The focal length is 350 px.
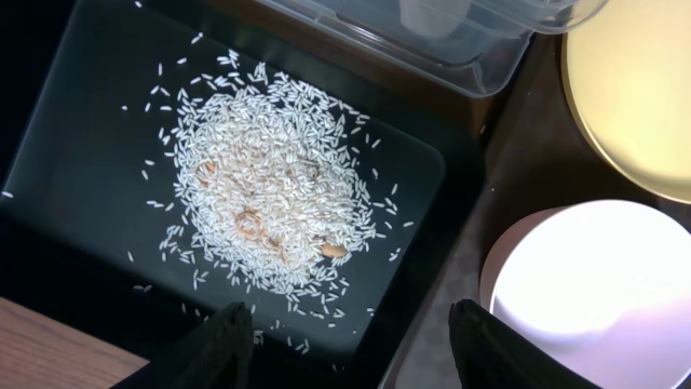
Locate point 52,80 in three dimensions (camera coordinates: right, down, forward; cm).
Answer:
(-18.1, -7.0, 21.2)

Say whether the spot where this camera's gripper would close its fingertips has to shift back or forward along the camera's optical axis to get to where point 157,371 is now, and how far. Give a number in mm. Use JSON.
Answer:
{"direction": "back", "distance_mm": 37}

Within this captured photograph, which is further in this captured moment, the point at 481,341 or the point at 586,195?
the point at 586,195

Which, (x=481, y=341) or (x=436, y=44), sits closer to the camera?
(x=481, y=341)

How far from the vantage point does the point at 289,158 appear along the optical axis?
0.214 m

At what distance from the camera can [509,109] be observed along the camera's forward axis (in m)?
0.217

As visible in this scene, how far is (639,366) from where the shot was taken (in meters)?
0.205

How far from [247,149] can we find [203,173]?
32 mm

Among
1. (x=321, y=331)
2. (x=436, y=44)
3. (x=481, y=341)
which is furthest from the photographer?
(x=321, y=331)

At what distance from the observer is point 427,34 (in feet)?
0.656

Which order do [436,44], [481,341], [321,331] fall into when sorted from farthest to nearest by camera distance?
[321,331], [436,44], [481,341]

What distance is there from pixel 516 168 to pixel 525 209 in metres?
0.027

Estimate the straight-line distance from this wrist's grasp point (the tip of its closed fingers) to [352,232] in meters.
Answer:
0.128

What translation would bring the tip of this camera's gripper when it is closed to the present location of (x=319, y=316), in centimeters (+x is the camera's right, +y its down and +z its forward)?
(-1.8, 4.5, 13.4)

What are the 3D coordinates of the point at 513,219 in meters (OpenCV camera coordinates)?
(0.106, 0.016, 0.224)

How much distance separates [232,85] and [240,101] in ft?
0.034

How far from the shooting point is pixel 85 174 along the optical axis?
0.218 m

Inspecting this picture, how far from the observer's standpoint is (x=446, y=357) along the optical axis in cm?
23.4

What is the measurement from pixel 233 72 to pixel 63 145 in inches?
4.58

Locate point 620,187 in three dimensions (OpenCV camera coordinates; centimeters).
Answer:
(17.5, -0.5, 22.3)

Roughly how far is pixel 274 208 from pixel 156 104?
97mm

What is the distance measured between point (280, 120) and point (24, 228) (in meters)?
0.179

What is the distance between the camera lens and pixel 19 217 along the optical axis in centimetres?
22.1

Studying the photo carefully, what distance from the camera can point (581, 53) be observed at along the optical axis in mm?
210

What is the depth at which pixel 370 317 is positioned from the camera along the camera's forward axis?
0.230 meters

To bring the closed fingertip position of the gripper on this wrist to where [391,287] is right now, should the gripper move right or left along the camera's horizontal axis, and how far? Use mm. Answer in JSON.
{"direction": "right", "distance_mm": 29}
